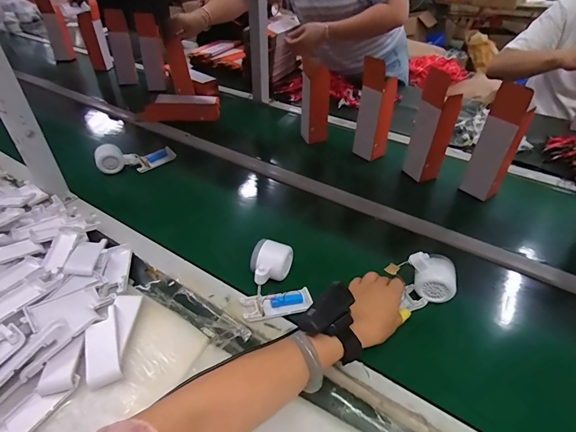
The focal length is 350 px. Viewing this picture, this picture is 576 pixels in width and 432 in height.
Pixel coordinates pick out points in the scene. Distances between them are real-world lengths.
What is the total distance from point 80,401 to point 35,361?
76mm

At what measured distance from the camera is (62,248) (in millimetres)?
553

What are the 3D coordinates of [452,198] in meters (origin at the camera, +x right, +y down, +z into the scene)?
(0.380, -0.041, 0.801)

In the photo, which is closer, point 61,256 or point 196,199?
point 61,256

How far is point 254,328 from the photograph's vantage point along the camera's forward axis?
1.625 ft

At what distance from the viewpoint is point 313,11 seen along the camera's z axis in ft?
3.85

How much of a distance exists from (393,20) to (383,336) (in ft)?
3.19

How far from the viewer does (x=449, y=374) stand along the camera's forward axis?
0.73 metres

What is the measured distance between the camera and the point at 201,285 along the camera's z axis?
554 millimetres

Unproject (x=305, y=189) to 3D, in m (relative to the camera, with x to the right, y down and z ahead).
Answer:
(0.040, -0.061, 0.793)

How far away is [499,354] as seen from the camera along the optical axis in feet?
2.33

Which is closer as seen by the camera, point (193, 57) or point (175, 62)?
point (175, 62)

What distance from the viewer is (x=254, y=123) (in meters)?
1.08

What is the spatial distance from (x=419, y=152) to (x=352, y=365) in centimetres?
51.1

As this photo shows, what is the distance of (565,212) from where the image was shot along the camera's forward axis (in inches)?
28.79

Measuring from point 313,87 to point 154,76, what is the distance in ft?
2.48

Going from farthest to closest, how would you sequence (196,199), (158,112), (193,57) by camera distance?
(193,57) > (196,199) > (158,112)

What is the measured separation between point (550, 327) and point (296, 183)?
590mm

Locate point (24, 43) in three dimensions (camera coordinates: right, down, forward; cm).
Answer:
(-142.2, -92.9, 186.9)

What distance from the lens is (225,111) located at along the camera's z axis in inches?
45.94

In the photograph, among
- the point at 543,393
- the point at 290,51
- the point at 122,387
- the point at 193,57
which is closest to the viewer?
the point at 122,387

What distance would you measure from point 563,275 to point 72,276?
795 mm
